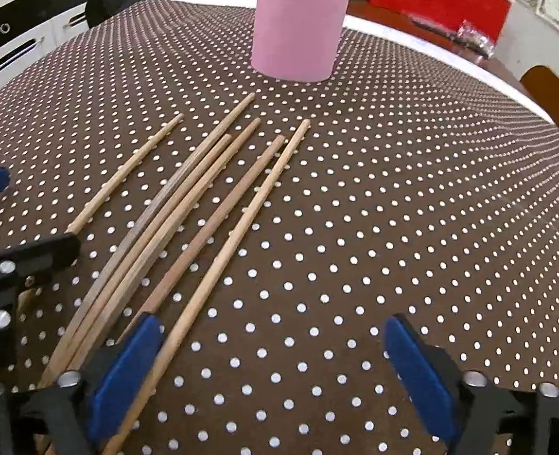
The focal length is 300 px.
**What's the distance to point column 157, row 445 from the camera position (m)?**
Somewhere near 0.085 meters.

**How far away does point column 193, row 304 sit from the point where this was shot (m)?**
Close to 0.117 meters.

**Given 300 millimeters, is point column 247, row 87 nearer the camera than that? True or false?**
True

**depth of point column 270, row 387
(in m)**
0.105 meters, roughly.

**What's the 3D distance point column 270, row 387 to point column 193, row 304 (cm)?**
The distance is about 4.6 centimeters.

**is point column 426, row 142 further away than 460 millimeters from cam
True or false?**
False

